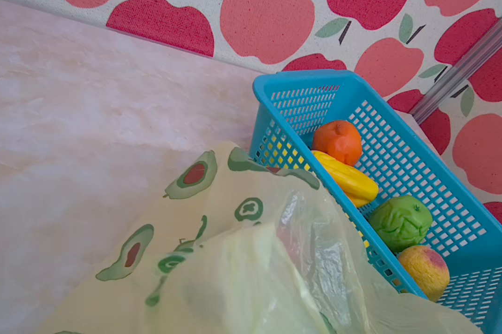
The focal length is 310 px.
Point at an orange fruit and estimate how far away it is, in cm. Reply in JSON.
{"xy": [337, 136], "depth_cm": 42.5}
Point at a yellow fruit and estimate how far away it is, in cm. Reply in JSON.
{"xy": [421, 260], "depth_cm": 36.7}
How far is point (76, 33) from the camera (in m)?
0.430
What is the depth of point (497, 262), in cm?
41.8
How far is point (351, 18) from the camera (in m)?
0.609
